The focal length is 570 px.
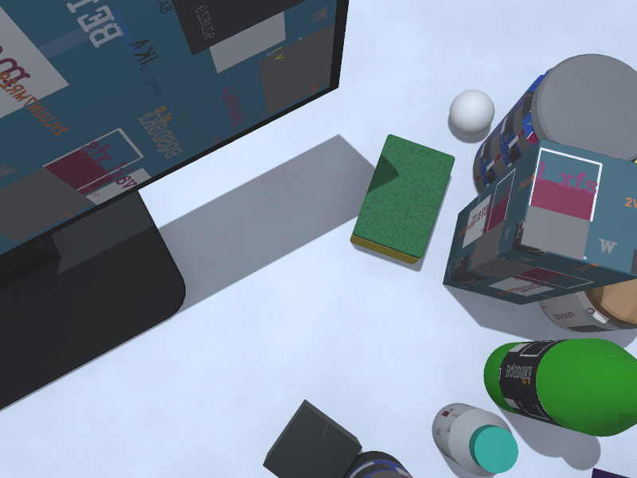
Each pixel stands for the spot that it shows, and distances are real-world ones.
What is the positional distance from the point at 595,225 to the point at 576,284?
6.6 centimetres

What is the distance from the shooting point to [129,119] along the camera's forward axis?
330 mm

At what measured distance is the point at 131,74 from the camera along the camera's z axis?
0.291 metres

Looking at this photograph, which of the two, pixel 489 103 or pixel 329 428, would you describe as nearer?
pixel 329 428

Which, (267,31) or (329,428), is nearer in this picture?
(267,31)

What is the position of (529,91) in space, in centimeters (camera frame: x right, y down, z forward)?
(15.0, -10.5, 40.8)

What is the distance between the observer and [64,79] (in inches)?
10.52

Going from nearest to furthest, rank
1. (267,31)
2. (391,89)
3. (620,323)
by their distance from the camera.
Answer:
(267,31) → (620,323) → (391,89)

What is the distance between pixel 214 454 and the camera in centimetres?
47.7

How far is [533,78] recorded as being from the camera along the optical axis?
1.803 feet

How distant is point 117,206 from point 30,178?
17.5 cm

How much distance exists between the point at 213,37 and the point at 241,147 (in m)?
0.233

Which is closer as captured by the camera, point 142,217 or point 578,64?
point 578,64

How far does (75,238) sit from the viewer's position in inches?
19.68

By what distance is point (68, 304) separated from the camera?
1.603ft

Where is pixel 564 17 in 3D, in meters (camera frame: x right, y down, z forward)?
(0.241, -0.218, 0.563)

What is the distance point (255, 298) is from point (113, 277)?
0.405ft

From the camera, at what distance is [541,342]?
1.376 ft

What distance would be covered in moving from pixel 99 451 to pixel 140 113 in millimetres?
299

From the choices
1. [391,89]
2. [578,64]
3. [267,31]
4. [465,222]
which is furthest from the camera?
[391,89]

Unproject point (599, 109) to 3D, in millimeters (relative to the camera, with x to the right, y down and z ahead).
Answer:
(189, -87, 386)

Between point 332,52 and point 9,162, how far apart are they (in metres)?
0.210

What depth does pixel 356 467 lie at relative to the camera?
442 millimetres
